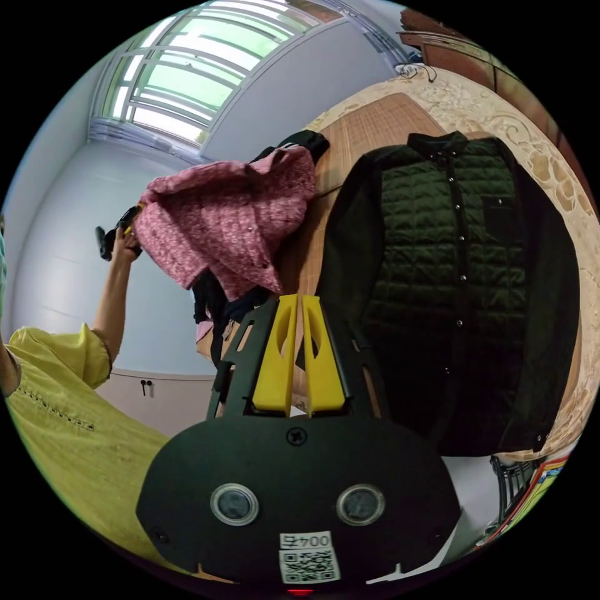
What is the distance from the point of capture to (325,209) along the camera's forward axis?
1.792 feet

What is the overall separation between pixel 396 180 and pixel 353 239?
0.700 ft

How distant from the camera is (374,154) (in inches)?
14.07

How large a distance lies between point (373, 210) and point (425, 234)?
14.6 cm

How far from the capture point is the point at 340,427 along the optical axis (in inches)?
1.85

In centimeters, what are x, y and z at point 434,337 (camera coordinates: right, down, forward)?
(25.2, 6.3, 26.9)

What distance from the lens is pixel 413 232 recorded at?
1.063 ft

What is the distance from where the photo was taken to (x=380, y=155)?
0.357 meters

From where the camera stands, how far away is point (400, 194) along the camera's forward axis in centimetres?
34.7

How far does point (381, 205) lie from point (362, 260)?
165mm

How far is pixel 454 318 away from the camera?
0.811ft

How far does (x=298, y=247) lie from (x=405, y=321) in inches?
17.30

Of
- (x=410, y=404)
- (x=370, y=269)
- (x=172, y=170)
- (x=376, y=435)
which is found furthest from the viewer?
(x=172, y=170)

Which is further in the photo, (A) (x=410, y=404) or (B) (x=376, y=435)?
(A) (x=410, y=404)

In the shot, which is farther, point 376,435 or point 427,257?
point 427,257

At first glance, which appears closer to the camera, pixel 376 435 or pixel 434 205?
pixel 376 435

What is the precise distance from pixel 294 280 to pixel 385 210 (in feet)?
1.178

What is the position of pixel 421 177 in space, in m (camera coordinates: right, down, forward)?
(0.304, -0.319, 0.307)

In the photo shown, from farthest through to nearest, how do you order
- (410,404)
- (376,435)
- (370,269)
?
(370,269)
(410,404)
(376,435)

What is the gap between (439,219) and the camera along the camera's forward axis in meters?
0.281

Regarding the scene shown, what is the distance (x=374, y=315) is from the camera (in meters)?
0.371

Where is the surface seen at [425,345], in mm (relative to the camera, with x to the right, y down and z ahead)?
(239, 79, 279)

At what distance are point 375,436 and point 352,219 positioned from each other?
46.8cm
